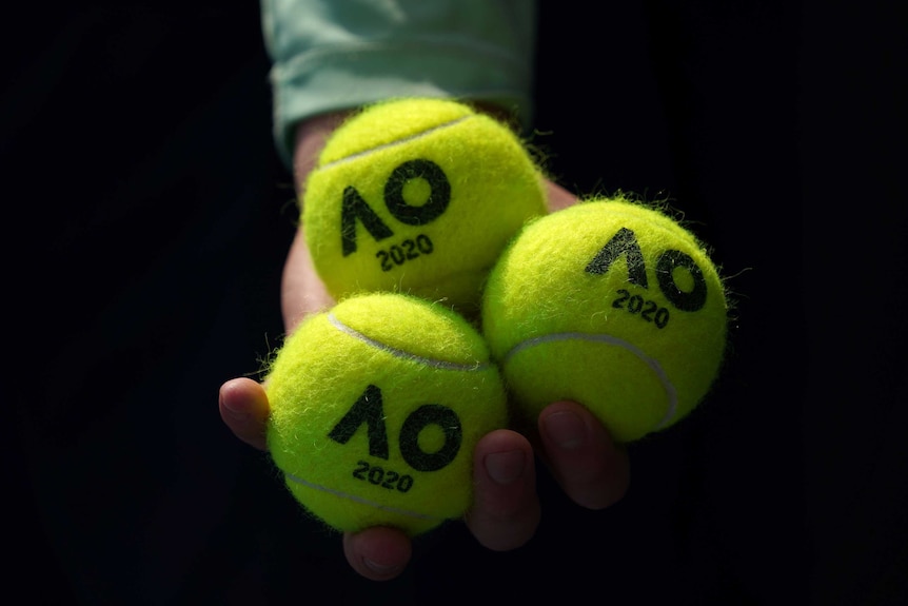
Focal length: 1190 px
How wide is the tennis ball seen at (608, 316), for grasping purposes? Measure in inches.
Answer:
Around 2.6 inches, I'd say.
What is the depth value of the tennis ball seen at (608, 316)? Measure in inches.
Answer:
Estimated at 12.4 inches.
